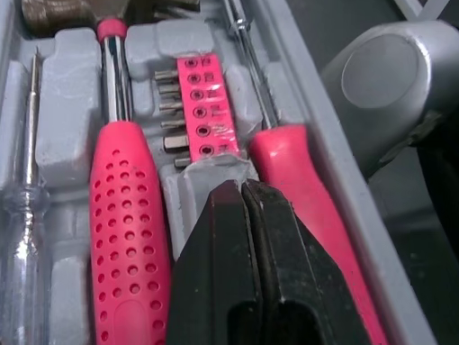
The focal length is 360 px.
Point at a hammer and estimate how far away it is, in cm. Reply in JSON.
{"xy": [102, 3], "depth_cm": 14.9}
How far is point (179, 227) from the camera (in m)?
0.102
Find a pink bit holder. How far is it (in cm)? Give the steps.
Position in the image: (195, 102)
Opposite edges: (184, 110), (228, 103)
Size in the image = sqrt((228 - 184)**2 + (110 - 103)**2) = 45 px
Physical size ~ 1.6 cm
Distance from the camera = focal length * physical size / size in the image = 360 * 1.6 / 45 = 12.8 cm
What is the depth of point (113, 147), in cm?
11.3
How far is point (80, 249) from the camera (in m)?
0.104
